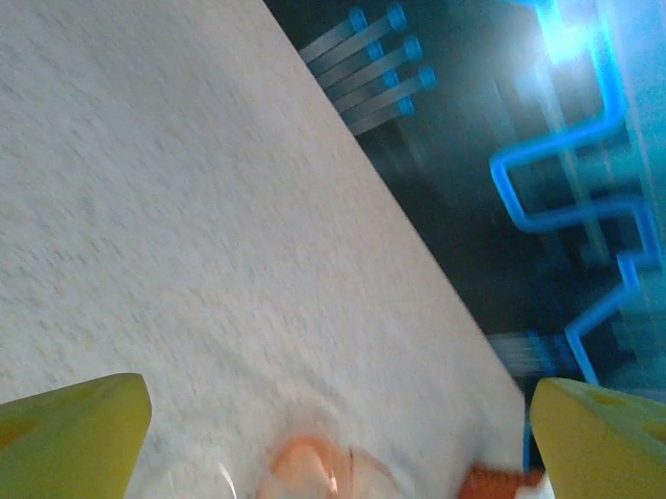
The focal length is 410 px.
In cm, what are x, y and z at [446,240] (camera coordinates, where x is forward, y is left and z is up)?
(63.6, -17.9, 1.3)

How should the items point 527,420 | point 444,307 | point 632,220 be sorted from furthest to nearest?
point 527,420, point 444,307, point 632,220

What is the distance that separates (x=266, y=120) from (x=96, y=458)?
392 millimetres

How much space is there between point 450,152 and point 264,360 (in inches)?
13.68

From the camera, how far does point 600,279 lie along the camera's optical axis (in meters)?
0.592

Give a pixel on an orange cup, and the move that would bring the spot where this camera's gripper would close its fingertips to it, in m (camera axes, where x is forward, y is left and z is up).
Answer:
(312, 473), offset (0.289, 0.020, -0.179)

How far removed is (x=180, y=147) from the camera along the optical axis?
0.337 metres

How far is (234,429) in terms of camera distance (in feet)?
1.073

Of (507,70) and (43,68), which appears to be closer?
(43,68)

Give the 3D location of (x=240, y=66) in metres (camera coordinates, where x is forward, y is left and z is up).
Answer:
(0.410, 0.094, 0.186)

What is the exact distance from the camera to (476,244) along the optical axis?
0.622 metres

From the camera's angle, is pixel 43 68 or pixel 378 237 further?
pixel 378 237

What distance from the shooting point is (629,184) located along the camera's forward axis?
474 mm

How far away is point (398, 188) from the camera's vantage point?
1.939ft

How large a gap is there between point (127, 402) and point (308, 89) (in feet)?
1.520

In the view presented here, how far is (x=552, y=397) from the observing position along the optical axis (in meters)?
0.084

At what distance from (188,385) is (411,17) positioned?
412 mm

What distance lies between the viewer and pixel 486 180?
1.752 feet
